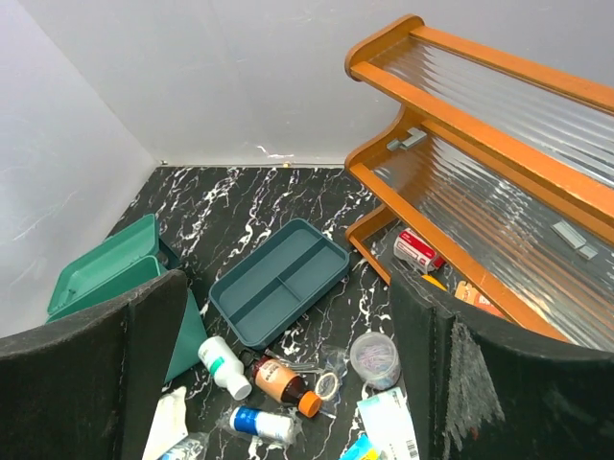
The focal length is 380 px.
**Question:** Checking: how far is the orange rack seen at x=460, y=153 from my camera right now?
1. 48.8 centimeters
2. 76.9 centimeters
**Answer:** 1.

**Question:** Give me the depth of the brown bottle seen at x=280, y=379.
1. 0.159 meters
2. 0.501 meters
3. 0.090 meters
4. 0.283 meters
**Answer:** 2.

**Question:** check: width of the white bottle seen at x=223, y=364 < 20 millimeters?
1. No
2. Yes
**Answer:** 1.

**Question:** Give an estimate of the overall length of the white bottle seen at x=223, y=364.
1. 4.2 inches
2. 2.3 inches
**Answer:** 1.

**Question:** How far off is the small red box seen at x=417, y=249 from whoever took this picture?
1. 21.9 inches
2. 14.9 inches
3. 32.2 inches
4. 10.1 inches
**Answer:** 1.

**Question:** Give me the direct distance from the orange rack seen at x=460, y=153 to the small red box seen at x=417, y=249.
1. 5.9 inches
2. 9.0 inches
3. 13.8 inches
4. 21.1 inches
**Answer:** 1.

